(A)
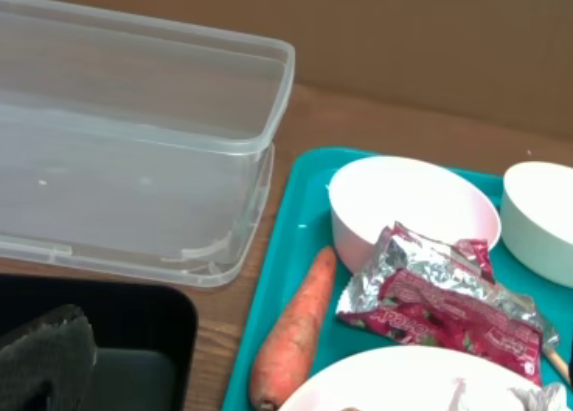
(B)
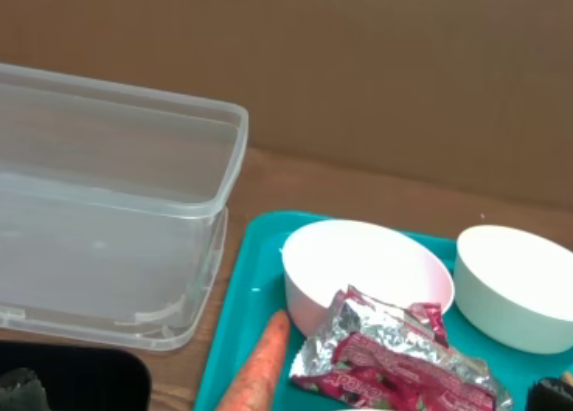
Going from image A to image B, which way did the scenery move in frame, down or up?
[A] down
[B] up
A

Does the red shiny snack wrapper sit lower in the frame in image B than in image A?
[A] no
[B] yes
B

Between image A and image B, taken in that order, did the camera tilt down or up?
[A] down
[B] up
B

